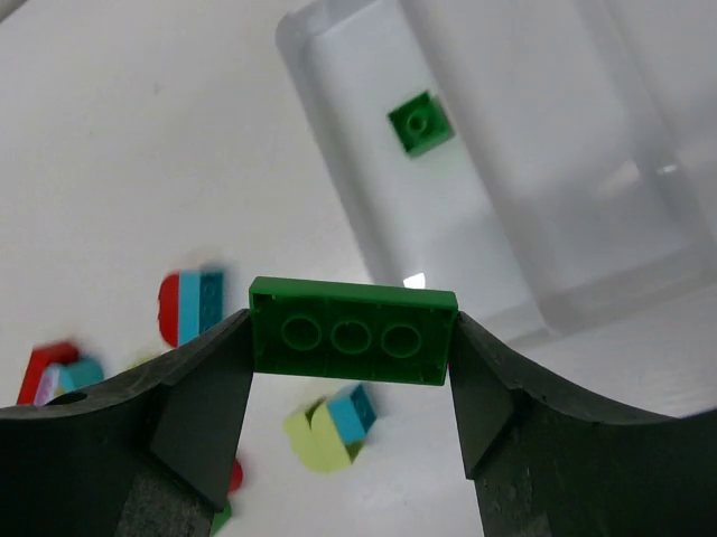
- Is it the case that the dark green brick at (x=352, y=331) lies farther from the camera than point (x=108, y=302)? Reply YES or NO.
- NO
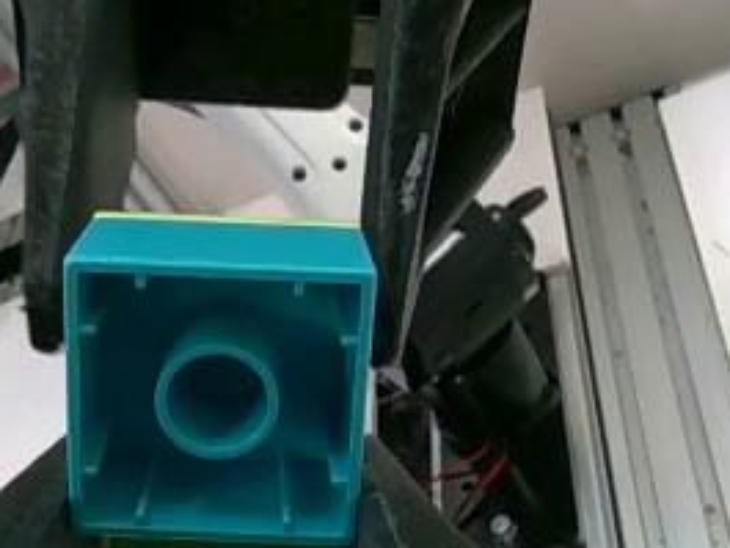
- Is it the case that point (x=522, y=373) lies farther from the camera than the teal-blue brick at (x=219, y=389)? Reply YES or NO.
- YES
